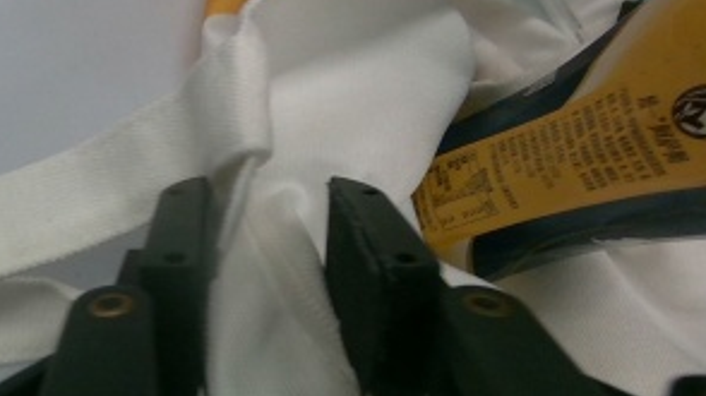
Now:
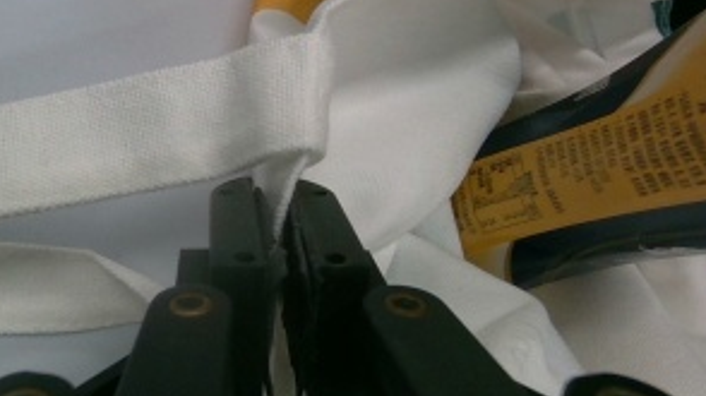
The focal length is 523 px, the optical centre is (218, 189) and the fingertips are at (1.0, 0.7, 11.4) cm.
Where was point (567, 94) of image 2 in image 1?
[519, 87]
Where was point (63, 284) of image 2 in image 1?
[20, 310]
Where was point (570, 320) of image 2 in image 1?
[538, 309]
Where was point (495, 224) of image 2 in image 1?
[455, 221]
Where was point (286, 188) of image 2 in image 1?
[235, 190]
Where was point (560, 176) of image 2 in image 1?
[514, 172]
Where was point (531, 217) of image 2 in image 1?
[489, 213]
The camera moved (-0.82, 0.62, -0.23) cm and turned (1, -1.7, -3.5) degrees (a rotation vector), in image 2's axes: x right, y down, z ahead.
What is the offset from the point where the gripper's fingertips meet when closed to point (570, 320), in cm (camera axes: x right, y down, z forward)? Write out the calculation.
Match in image 1: (538, 309)
Lens distortion: small
Without the rotation = (538, 309) rotated by (-1, 1.7, 3.5) degrees = (553, 341)
Disparity in y = 341 - 320 = 21 px
Pixels from centre = 341 - 189 = 152 px
Depth = (focal length * move down - pixels from centre * move ahead) / disparity = (523 * 0.62 - 152 * (-0.23)) / 21 = (324.26 - (-34.96)) / 21 = 359.22 / 21 = 17.1 cm
Right of the camera = (x - centre x) * depth / focal length = (570 - 218) * 17.1 / 523 = 11.5 cm
Down from the camera = (y - centre y) * depth / focal length = (320 - 189) * 17.1 / 523 = 4.3 cm
From the fingertips = (right, down, depth) - fingertips = (11.5, 4.3, 17.1) - (1.0, 0.7, 11.4) = (10.5, 3.6, 5.7) cm
Is that point where the fingertips would close? no
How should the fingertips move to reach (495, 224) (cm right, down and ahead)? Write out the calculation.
Match in image 1: (455, 221)
Lens distortion: small
Without the rotation = (455, 221) rotated by (-1, 1.7, 3.5) degrees = (472, 246)
Disparity in x = 472 - 495 = -23 px
Pixels from centre = 472 - 218 = 254 px
Depth = (focal length * move right - pixels from centre * move ahead) / disparity = (523 * (-0.82) - 254 * (-0.23)) / (-23) = (-428.86 - (-58.42)) / (-23) = -370.44 / (-23) = 16.1 cm
Right of the camera = (x - centre x) * depth / focal length = (495 - 218) * 16.1 / 523 = 8.5 cm
Down from the camera = (y - centre y) * depth / focal length = (224 - 189) * 16.1 / 523 = 1.1 cm
From the fingertips = (right, down, depth) - fingertips = (8.5, 1.1, 16.1) - (1.0, 0.7, 11.4) = (7.5, 0.4, 4.7) cm
Is that point where the fingertips would close? no
